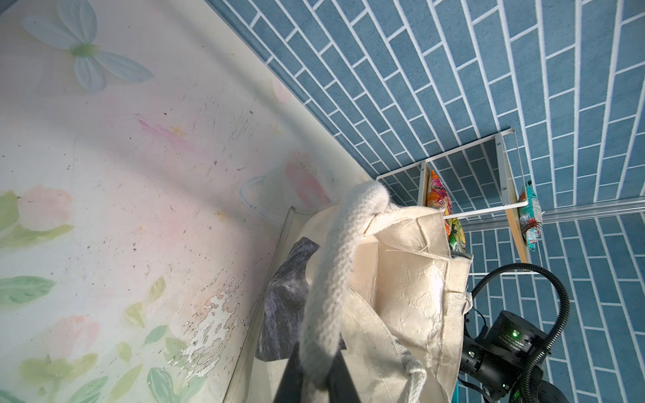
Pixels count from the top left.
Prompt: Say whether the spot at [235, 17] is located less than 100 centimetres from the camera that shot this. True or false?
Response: true

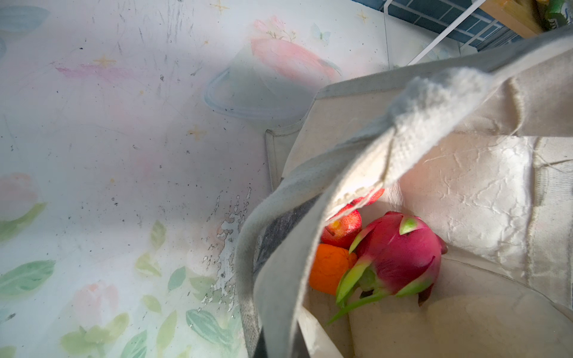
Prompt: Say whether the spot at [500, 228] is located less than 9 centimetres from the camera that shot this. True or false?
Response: false

